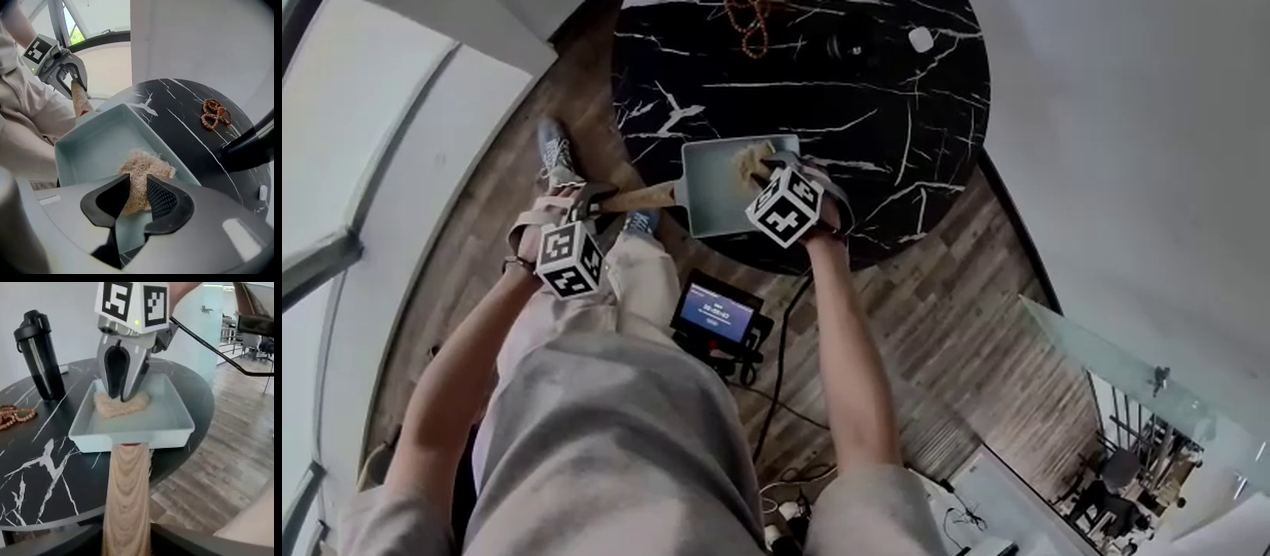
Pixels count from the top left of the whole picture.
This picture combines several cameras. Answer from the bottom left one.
So how far away from us is pixel [143, 323] in this picture?
a: 7.2 inches
b: 14.5 inches
c: 29.1 inches
d: 58.4 inches

a

So how far away from us is the dark bottle at [40, 355] in this picture?
a: 12.6 inches
b: 7.6 inches

a

So how far away from us is pixel [213, 469] in this picture?
a: 39.6 inches
b: 19.2 inches

a

So how far away from us is the wooden handle at [129, 516] in this picture?
a: 2.4 inches
b: 3.4 inches

b

So how far away from us is pixel [18, 516] in this picture?
a: 3.0 inches
b: 4.9 inches

b

So how far away from us is pixel [98, 493] in this picture?
a: 62.8 inches
b: 28.7 inches
c: 6.0 inches
d: 13.1 inches

c

